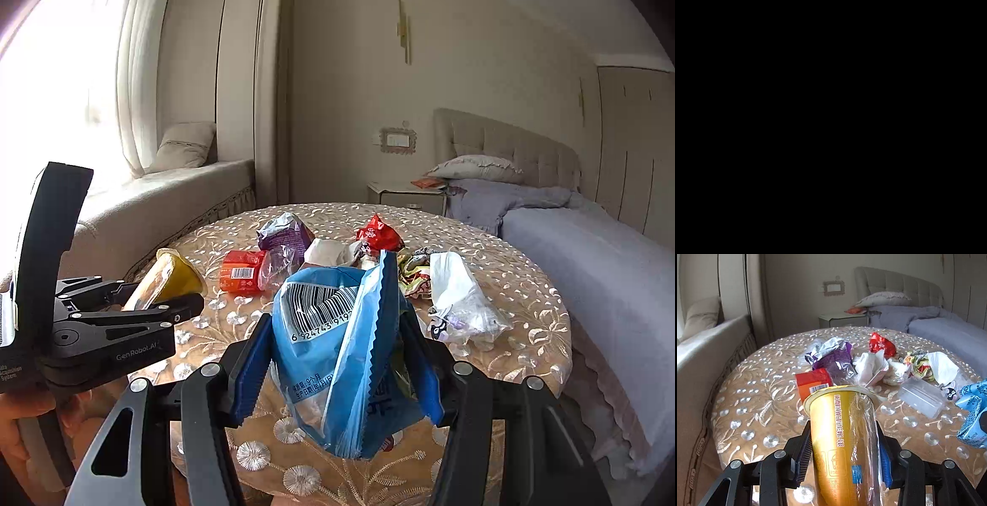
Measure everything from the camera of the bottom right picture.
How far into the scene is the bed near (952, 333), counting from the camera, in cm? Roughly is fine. Approx. 85 centimeters.
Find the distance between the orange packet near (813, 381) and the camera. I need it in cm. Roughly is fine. Approx. 25 centimeters.
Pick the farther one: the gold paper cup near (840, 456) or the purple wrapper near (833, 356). The purple wrapper.
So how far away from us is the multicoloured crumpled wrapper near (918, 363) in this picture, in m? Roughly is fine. Approx. 0.28 meters.
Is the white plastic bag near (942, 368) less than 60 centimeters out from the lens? Yes.
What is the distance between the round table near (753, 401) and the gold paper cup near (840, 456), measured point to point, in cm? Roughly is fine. Approx. 26 centimeters.
